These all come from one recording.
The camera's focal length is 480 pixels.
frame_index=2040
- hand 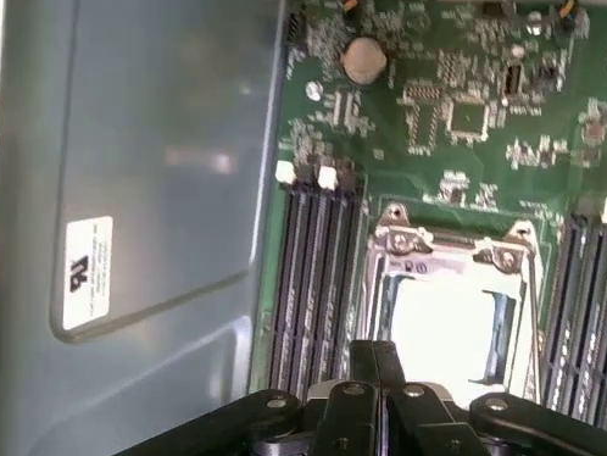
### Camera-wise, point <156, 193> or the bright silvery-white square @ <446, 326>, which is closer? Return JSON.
{"result": "point <156, 193>"}

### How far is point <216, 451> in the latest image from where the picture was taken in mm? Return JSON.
{"result_mm": 96}

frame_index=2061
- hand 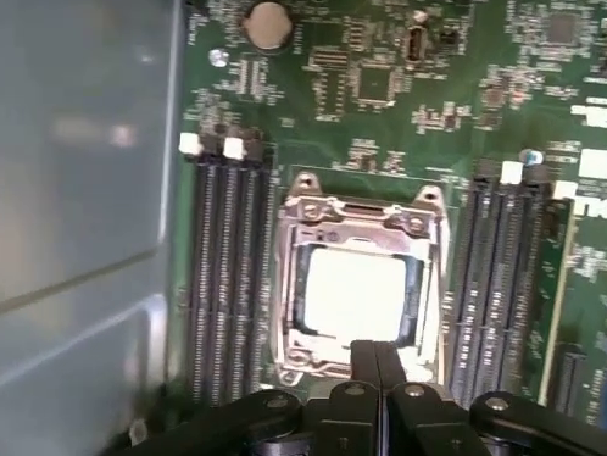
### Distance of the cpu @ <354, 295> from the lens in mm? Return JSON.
{"result_mm": 212}

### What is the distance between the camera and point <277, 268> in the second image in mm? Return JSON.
{"result_mm": 222}

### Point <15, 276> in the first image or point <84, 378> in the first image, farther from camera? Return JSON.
{"result": "point <84, 378> in the first image"}

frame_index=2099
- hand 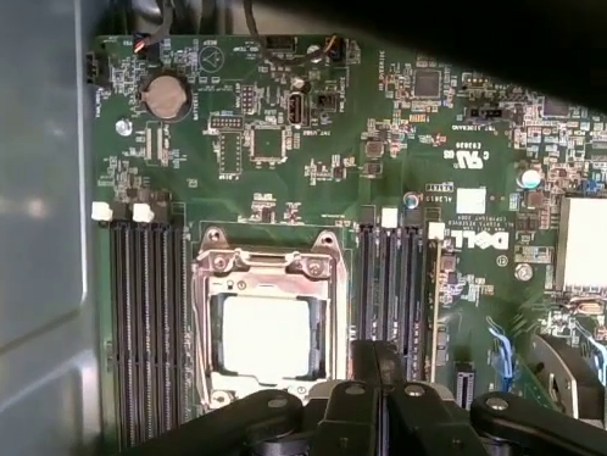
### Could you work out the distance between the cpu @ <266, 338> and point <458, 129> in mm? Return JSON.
{"result_mm": 133}

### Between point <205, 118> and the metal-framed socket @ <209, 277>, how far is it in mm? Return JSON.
{"result_mm": 76}

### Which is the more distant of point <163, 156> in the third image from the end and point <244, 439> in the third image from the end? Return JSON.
{"result": "point <163, 156> in the third image from the end"}

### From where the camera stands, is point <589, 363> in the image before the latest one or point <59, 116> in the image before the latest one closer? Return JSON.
{"result": "point <59, 116> in the image before the latest one"}

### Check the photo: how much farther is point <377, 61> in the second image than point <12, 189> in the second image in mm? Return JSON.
{"result_mm": 59}

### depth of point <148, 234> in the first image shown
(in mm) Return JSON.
{"result_mm": 161}

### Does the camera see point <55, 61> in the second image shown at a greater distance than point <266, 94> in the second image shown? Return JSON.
{"result": false}

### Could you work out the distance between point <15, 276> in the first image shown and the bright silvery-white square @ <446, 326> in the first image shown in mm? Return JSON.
{"result_mm": 160}

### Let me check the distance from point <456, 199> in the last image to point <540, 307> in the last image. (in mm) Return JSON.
{"result_mm": 65}

